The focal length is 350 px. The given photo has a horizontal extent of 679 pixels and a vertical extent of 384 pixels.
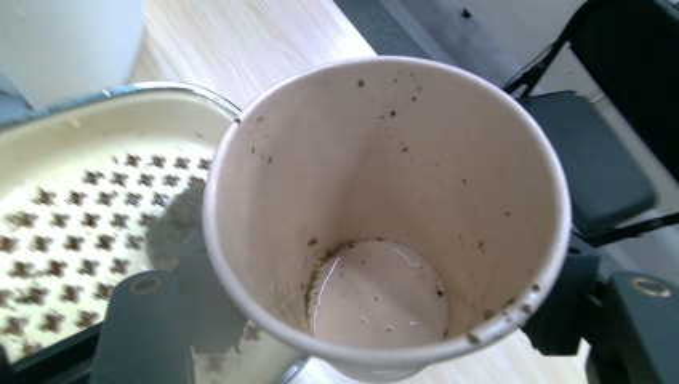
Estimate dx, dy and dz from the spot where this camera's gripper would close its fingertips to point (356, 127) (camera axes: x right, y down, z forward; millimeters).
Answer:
(-4, -25, -12)

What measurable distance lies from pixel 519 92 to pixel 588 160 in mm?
246

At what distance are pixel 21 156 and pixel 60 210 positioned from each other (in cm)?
2.6

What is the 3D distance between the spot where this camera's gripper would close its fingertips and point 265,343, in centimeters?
8.2

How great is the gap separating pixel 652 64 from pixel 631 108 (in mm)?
85

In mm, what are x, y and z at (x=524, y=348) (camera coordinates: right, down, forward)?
(169, 142, 314)

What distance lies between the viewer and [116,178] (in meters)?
0.163

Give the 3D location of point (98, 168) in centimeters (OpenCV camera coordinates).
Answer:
(-11.3, -1.1, 16.2)

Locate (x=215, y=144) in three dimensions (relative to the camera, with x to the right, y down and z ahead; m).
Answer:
(-0.064, -0.024, 0.181)

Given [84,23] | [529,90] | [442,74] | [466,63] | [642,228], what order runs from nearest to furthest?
[442,74], [84,23], [642,228], [529,90], [466,63]

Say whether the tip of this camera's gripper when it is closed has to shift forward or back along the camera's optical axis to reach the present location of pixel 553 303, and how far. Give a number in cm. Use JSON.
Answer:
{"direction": "back", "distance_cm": 4.1}

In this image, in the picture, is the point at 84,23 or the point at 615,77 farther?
the point at 615,77

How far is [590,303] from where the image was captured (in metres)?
0.069

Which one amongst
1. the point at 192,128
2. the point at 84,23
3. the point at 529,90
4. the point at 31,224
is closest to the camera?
the point at 31,224

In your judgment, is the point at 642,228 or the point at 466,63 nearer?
the point at 642,228

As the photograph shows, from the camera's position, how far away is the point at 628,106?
0.663m

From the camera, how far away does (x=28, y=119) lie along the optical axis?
138 mm

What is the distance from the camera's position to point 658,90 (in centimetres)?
60.3

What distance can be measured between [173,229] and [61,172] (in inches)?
2.16

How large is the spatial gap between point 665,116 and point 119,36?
0.818m

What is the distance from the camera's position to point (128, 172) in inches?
6.55

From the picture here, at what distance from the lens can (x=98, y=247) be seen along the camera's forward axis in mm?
148

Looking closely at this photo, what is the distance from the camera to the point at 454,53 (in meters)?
1.640

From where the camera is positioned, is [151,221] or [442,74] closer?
[442,74]

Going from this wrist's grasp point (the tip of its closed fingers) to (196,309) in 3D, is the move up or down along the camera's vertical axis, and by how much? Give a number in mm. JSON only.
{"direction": "down", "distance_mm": 18}

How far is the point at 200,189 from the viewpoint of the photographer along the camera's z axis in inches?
6.81
